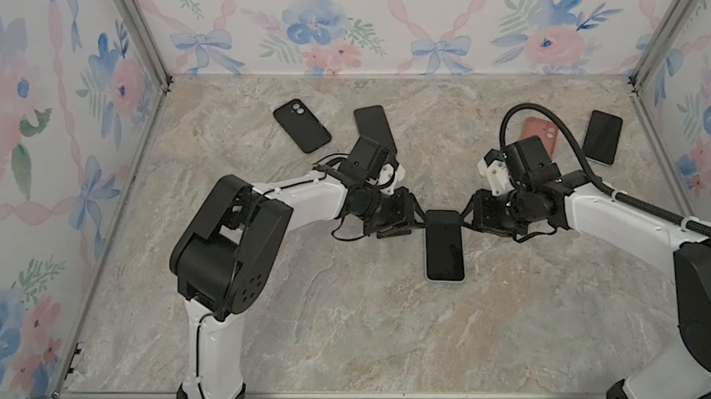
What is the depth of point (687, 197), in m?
1.079
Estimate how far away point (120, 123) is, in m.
1.087
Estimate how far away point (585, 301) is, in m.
0.892
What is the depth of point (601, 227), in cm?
61.4
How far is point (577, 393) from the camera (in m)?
0.805
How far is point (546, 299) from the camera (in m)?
0.891
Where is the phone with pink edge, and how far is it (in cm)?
(366, 119), 115.6 cm
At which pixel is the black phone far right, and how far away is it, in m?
(600, 140), 1.115 m
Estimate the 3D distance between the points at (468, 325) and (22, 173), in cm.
76.0
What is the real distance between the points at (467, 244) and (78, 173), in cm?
73.8
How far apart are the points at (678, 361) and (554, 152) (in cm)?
57.6
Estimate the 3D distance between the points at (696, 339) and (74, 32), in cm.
104.0
